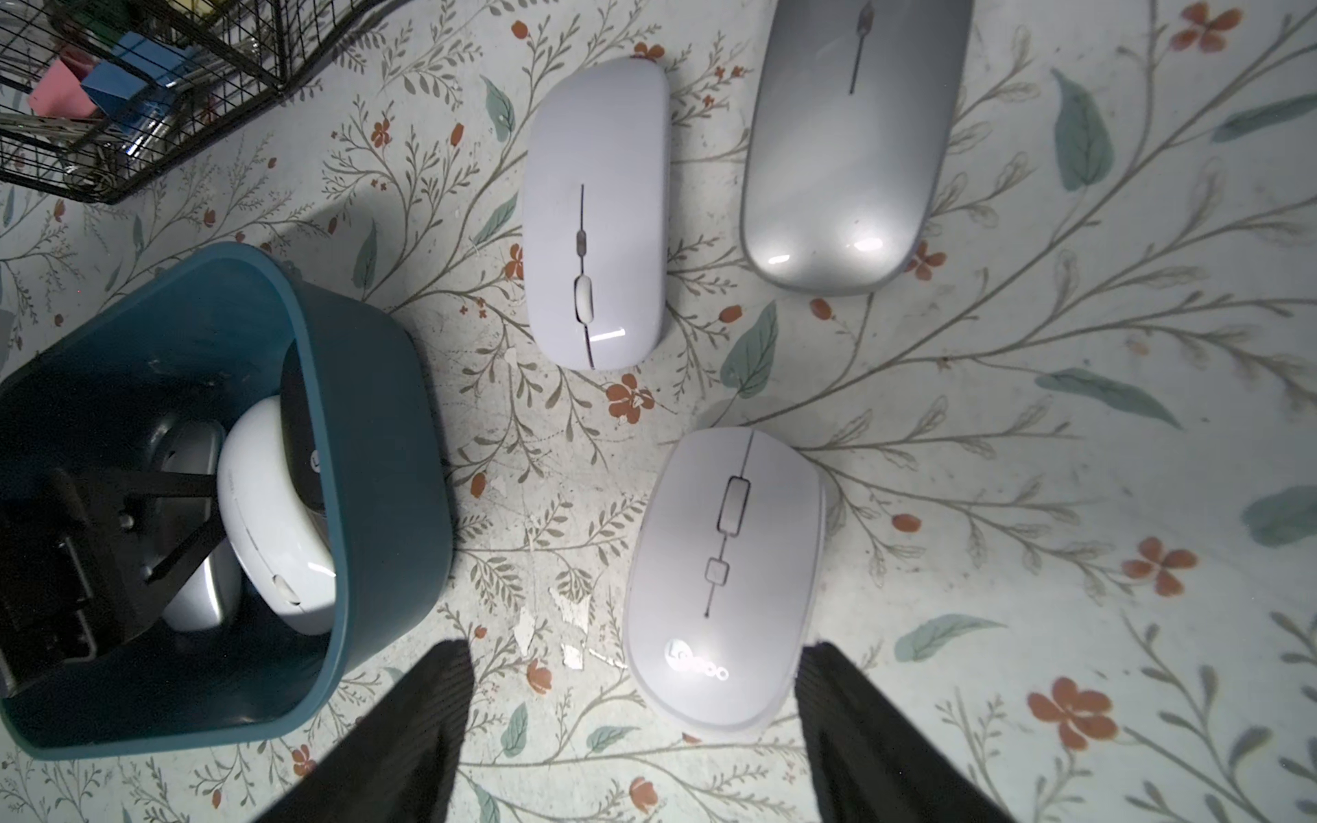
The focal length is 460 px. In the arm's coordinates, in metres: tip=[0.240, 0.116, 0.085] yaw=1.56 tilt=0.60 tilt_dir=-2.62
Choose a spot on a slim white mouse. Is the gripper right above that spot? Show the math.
Slim white mouse: pixel (729, 550)
Where the gripper would land: (698, 584)
Gap right in the picture ≈ 0.010 m
Gap up in the picture ≈ 0.010 m
Picture right, in the arm's axes = (cos(yaw), sin(yaw)) = (cos(1.56), sin(1.56)) = (0.011, 1.000)
Picture up, in the arm's axes = (-sin(yaw), cos(yaw)) = (-1.000, 0.011)
Move = gap right × picture right + gap up × picture up = 0.010 × (0.011, 1.000) + 0.010 × (-1.000, 0.011) = (-0.010, 0.010) m
Target = tip + move = (0.240, 0.116) + (-0.010, 0.010) = (0.230, 0.126) m
Distance to move = √((-0.010)² + 0.010²) = 0.014 m
Lined up (within 0.02 m)? 0.014 < 0.02, so yes
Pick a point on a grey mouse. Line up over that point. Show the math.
Grey mouse: pixel (861, 61)
Where the gripper would land: (698, 584)
Gap right in the picture ≈ 0.049 m
Gap up in the picture ≈ 0.148 m
Picture right, in the arm's axes = (cos(yaw), sin(yaw)) = (cos(1.56), sin(1.56)) = (0.011, 1.000)
Picture up, in the arm's axes = (-sin(yaw), cos(yaw)) = (-1.000, 0.011)
Move = gap right × picture right + gap up × picture up = 0.049 × (0.011, 1.000) + 0.148 × (-1.000, 0.011) = (-0.147, 0.051) m
Target = tip + move = (0.240, 0.116) + (-0.147, 0.051) = (0.093, 0.167) m
Distance to move = √((-0.147)² + 0.051²) = 0.156 m
Lined up before moving (within 0.02 m)? 0.156 ≥ 0.02, so no
